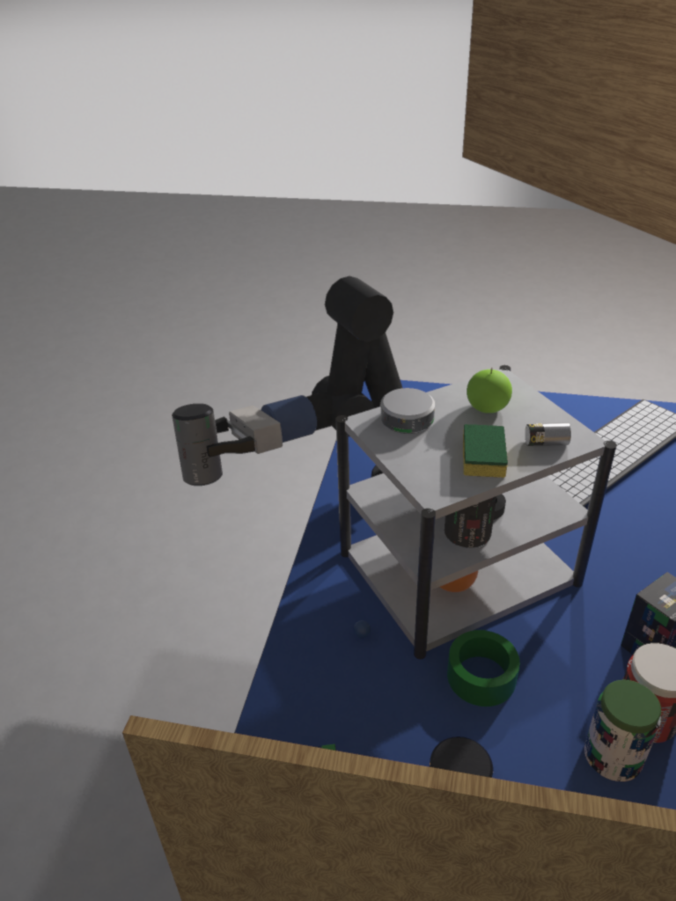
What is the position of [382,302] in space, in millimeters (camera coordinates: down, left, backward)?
(-239, -72, -1205)

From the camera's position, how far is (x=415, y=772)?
2.284ft

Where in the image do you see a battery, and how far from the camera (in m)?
(547, 434), 1.105 m

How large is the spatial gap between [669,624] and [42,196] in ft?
19.295

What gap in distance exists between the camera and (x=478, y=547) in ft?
3.802

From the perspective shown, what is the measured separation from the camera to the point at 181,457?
1.202 meters

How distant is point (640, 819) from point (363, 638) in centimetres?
61.1

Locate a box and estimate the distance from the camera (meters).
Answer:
(652,616), 1.114 meters

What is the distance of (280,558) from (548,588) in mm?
1432

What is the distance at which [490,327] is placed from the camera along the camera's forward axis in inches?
152.82

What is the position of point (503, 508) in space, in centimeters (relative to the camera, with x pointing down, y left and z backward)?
(9.3, -26.6, -120.4)

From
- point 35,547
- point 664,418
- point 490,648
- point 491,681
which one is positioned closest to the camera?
point 491,681

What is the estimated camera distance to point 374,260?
4.615 meters

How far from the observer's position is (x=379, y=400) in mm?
1353

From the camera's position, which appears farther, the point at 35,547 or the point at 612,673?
the point at 35,547

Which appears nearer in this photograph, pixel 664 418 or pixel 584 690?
pixel 584 690

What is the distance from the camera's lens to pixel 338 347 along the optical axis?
4.131 ft

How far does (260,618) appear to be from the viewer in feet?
7.794

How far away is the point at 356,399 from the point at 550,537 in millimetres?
394
